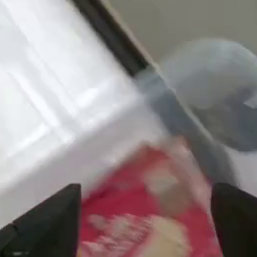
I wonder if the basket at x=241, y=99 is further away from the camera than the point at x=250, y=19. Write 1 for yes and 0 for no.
0
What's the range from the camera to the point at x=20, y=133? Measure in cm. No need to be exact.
The point at x=20, y=133 sits about 31 centimetres away.
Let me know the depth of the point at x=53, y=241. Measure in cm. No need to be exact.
Looks like 7 centimetres.
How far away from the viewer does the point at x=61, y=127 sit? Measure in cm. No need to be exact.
Somewhere near 32 centimetres.
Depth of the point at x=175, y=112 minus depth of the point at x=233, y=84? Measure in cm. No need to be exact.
It's 13 centimetres deeper.
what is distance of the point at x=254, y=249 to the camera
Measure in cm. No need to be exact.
Roughly 8 centimetres.
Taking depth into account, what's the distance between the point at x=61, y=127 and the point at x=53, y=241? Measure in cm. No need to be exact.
roughly 25 centimetres
